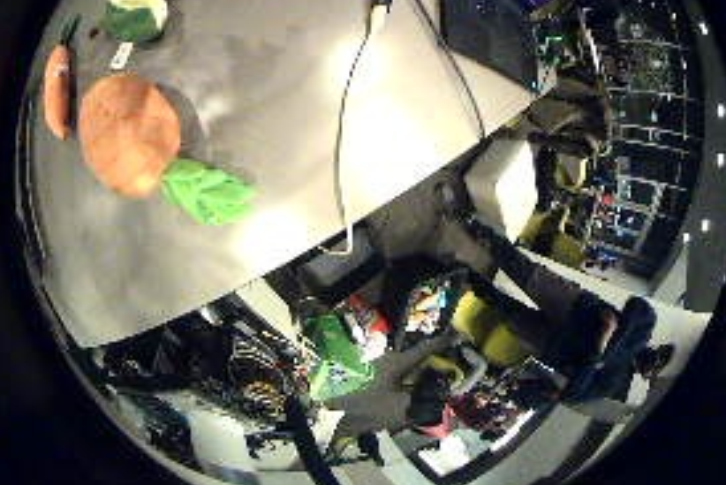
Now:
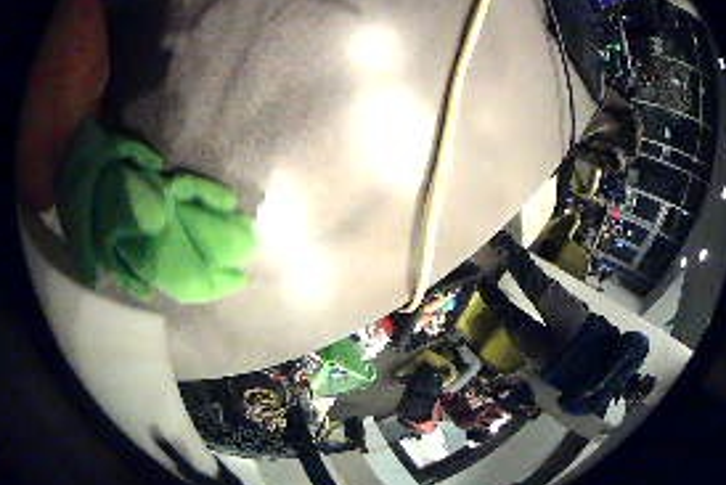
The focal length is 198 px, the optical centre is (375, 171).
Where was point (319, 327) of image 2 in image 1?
[287, 238]
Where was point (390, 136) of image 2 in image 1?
[314, 128]
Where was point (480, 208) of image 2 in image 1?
[382, 168]
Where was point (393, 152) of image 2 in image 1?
[317, 135]
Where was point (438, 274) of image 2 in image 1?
[362, 212]
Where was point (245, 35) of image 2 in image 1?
[253, 92]
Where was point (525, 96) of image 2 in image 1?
[410, 99]
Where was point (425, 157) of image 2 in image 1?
[334, 137]
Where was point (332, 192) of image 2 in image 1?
[290, 153]
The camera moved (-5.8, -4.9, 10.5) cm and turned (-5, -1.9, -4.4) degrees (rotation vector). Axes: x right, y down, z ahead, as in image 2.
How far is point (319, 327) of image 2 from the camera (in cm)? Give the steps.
Same point in image 1: (287, 238)
Lens distortion: too large to triangulate
Estimated depth ≈ 10.1 cm
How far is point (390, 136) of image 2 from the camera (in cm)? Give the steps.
Same point in image 1: (314, 128)
Lens distortion: small
Without the rotation = (314, 128) rotated by (5, 1.9, 4.4) degrees = (324, 106)
Parallax in x = 324 − 390 = -66 px
Pixels from centre = 324 − 375 = -51 px
Depth = (focal length × move right − pixels from centre × move ahead) / parallax = (198 × (-5.8) − (-51) × 10.5) / (-66) = (-1148.4 − (-535.5)) / (-66) = -612.9 / (-66) = 9.3 cm
